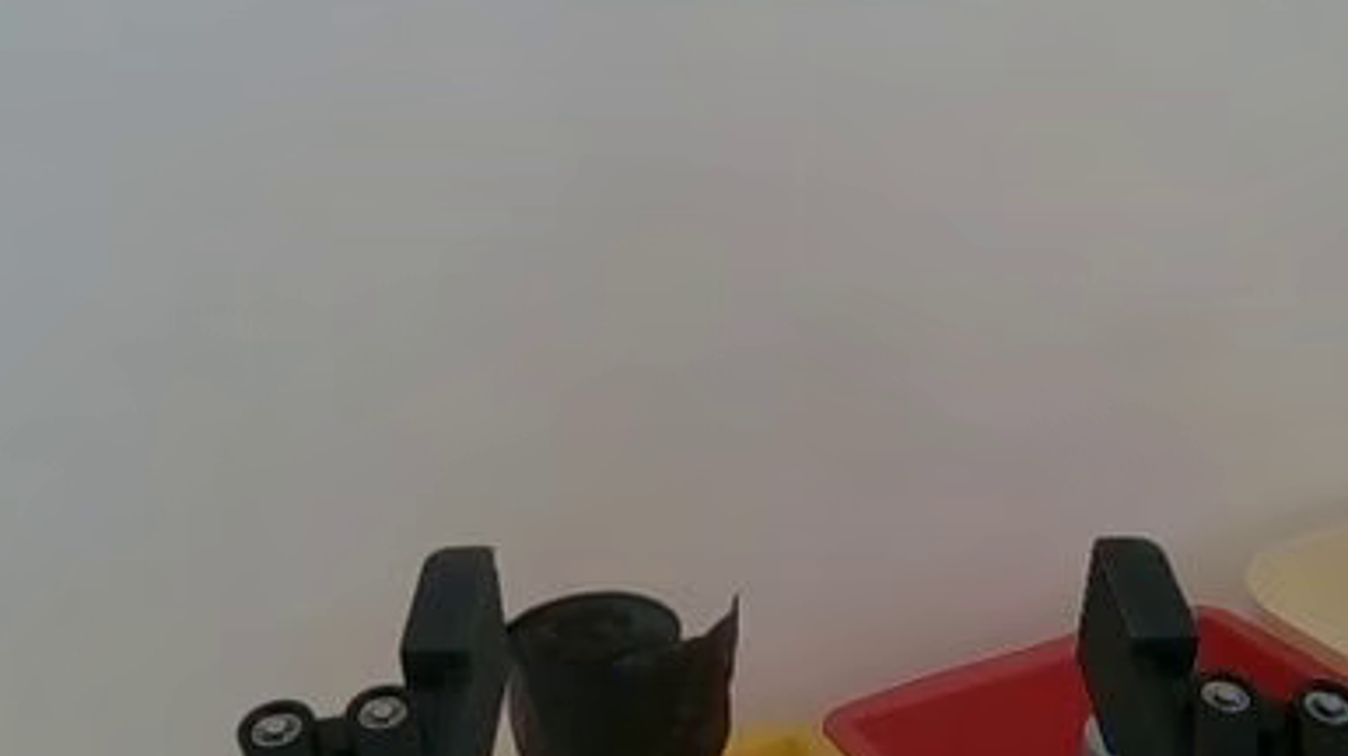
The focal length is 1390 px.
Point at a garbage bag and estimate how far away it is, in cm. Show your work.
Pixel: (617, 736)
Opposite edges: (519, 752), (723, 752)
Apparent size = 723 - 519 = 204 px
Real size ≈ 5.2 cm
Depth = focal length × real size / apparent size = 1390 × 5.2 / 204 = 35.4 cm
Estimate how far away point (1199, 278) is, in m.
0.60
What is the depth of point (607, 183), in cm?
47.7
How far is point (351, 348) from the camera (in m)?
0.46
